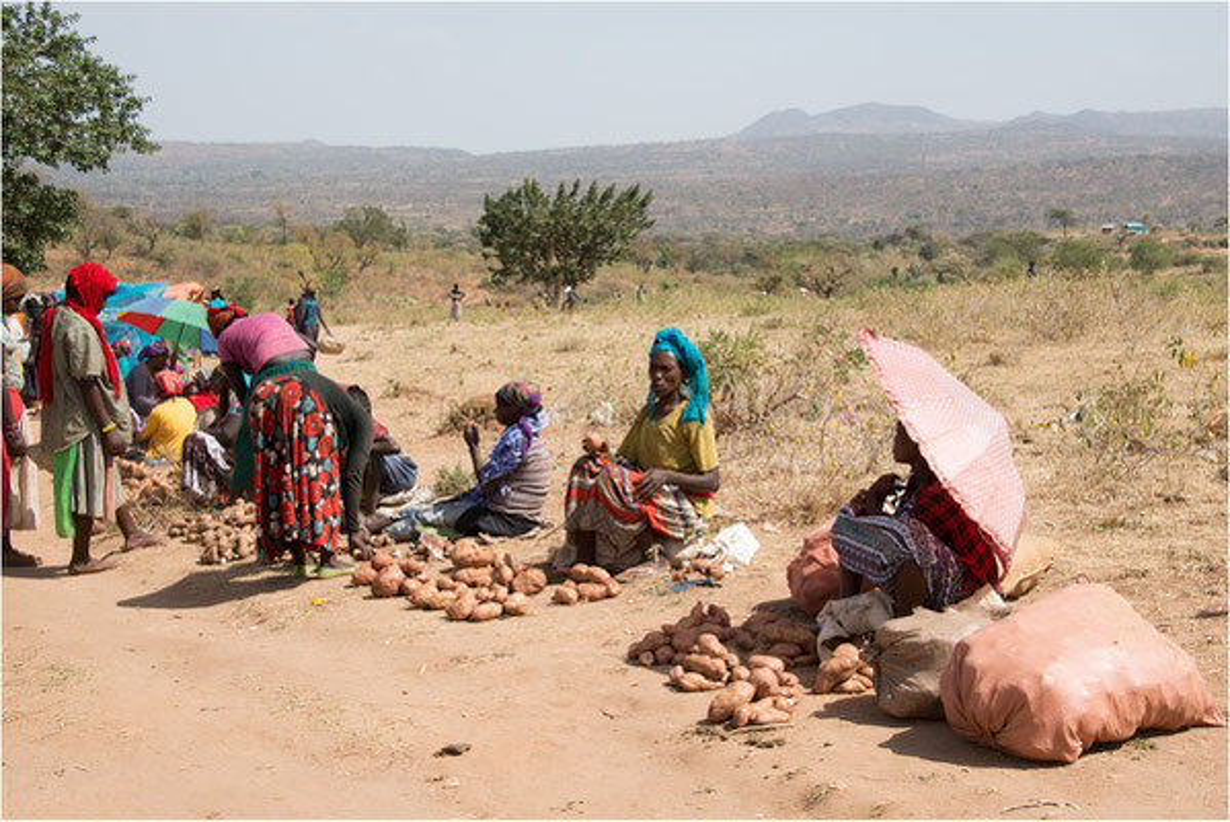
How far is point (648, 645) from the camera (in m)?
5.023
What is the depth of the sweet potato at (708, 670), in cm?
466.8
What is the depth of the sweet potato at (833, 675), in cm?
445.7
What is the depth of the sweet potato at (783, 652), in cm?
483.6
